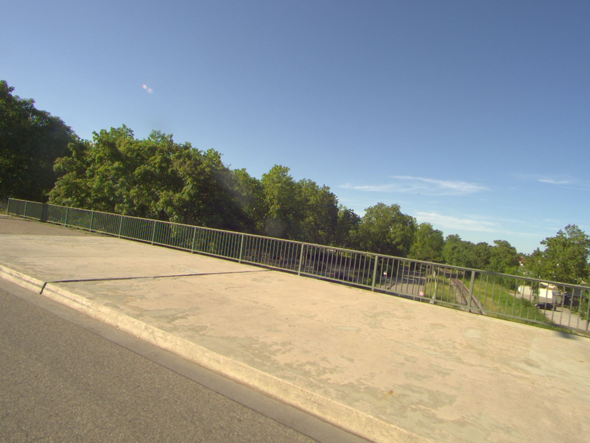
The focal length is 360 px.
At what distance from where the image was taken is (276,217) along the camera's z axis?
51736mm

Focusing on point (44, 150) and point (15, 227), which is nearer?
point (15, 227)

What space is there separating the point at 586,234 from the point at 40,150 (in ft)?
313

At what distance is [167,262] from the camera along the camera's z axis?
10.4 m

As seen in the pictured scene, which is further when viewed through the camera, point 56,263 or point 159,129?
point 159,129

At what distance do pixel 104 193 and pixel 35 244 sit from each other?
9118mm

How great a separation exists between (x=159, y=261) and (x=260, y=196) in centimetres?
4336

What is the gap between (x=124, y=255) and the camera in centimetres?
1085

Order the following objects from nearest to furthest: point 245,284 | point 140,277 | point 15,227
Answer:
point 140,277, point 245,284, point 15,227

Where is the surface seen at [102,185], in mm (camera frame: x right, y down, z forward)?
(-10099, -1838, 19880)

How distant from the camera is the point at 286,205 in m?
54.4

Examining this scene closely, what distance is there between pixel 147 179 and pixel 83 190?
3.54 m

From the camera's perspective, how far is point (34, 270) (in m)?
7.21

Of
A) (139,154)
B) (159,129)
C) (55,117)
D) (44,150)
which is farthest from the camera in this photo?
(159,129)

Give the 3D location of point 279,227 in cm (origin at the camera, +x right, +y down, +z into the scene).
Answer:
(-219, 91, 5301)

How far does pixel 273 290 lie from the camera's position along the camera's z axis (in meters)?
7.95

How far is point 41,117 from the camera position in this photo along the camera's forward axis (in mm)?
33207

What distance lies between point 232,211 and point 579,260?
82.3 metres

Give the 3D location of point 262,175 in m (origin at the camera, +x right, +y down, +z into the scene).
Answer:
(-4.76, -6.56, 55.10)

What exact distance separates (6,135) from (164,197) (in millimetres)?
19494

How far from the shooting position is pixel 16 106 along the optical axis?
30817 mm

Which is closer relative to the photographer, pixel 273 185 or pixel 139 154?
pixel 139 154

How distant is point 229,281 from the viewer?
838 centimetres
